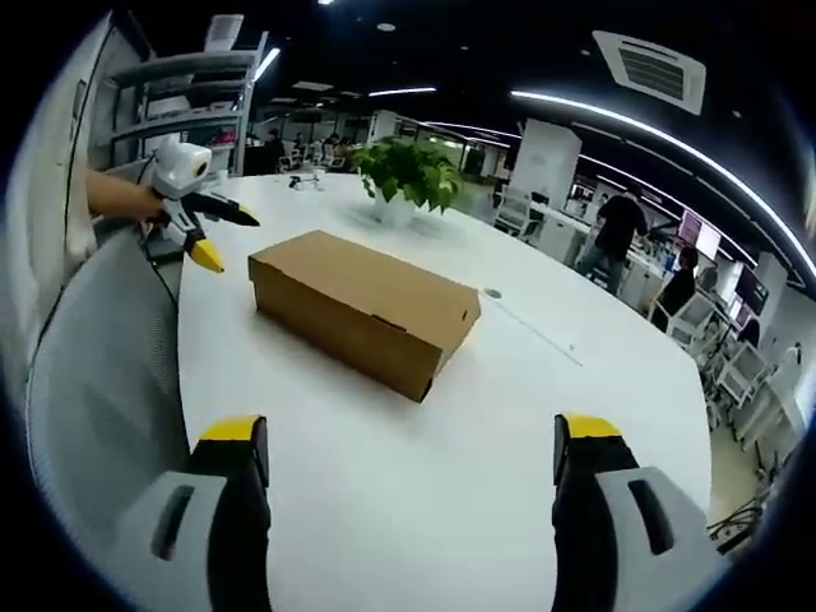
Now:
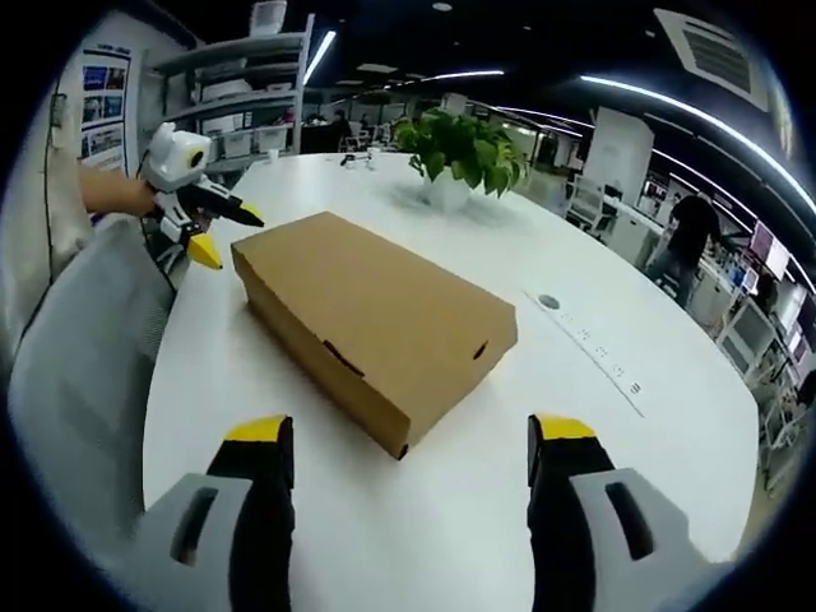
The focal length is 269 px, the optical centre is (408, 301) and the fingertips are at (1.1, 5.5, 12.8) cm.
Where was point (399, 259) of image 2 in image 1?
[386, 261]
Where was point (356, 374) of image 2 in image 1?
[400, 333]
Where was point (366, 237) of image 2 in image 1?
[356, 247]
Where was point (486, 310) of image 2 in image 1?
[457, 292]
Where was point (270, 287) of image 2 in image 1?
[300, 282]
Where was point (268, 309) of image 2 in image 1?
[291, 305]
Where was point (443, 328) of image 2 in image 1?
[438, 304]
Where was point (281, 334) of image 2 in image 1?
[301, 328]
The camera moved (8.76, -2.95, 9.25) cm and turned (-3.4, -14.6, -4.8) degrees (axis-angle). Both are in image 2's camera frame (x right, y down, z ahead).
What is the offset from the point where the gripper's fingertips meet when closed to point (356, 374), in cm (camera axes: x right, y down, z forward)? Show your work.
Same point in image 1: (400, 333)
Lens distortion: small
With the camera's turn undone = (400, 333) rotated by (3.4, 14.6, 4.8) degrees = (467, 320)
Parallax in x = 467 - 356 = 111 px
Pixels from centre = 467 - 408 = 59 px
Depth = (focal length * move right - pixels from centre * move ahead) / parallax = (269 * 8.76 - 59 * 9.25) / 111 = (2356.44 - 545.75) / 111 = 1810.69 / 111 = 16.3 cm
Right of the camera: about -3.3 cm
Down from the camera: about 4.6 cm
From the fingertips = (right, down, depth) - fingertips = (-3.3, 4.6, 16.3) - (1.1, 5.5, 12.8) = (-4.4, -0.9, 3.5) cm
Between the fingers? no
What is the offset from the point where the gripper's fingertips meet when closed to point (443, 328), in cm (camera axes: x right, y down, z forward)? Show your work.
Same point in image 1: (438, 304)
Lens distortion: small
With the camera's turn undone = (438, 304) rotated by (3.4, 14.6, 4.8) degrees = (511, 293)
Parallax in x = 511 - 443 = 68 px
Pixels from centre = 511 - 408 = 103 px
Depth = (focal length * move right - pixels from centre * move ahead) / parallax = (269 * 8.76 - 103 * 9.25) / 68 = (2356.44 - 952.75) / 68 = 1403.69 / 68 = 20.6 cm
Right of the camera = (x - centre x) * depth / focal length = (443 - 408) * 20.6 / 269 = 2.7 cm
Down from the camera = (y - centre y) * depth / focal length = (328 - 301) * 20.6 / 269 = 2.1 cm
From the fingertips = (right, down, depth) - fingertips = (2.7, 2.1, 20.6) - (1.1, 5.5, 12.8) = (1.6, -3.4, 7.8) cm
Between the fingers? no
